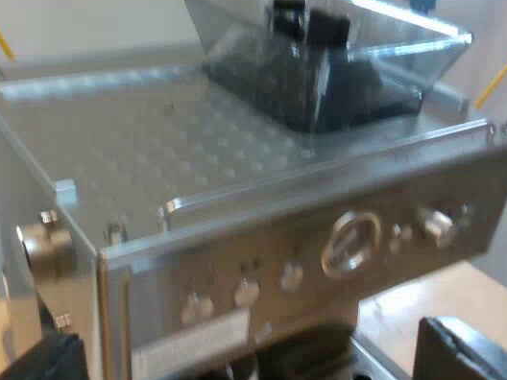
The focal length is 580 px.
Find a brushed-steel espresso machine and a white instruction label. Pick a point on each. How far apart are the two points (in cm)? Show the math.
Brushed-steel espresso machine: at (205, 203), depth: about 27.1 cm
White instruction label: at (162, 357), depth: about 29.6 cm
Difference across the image: about 8.0 cm
Depth difference = 29.6 - 27.1 = 2.5 cm
Straight-line distance = sqrt(difference across the image^2 + depth difference^2) = sqrt(8.0^2 + 2.5^2) = 8.4 cm
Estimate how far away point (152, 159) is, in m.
0.321
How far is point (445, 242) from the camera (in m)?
0.381
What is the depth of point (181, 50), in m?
0.469
